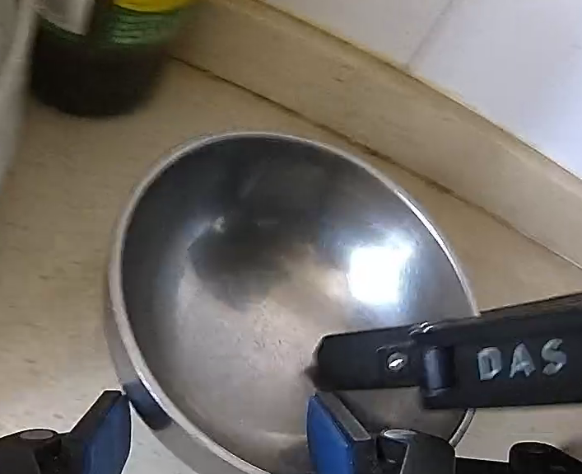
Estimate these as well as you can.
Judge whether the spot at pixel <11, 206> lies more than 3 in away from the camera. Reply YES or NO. YES
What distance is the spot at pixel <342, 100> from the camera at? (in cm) 29.7
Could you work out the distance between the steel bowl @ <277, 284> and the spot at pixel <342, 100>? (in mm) 149
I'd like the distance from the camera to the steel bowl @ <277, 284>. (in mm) 175
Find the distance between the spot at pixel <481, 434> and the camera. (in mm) 240
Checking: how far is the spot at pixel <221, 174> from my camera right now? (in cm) 16.4
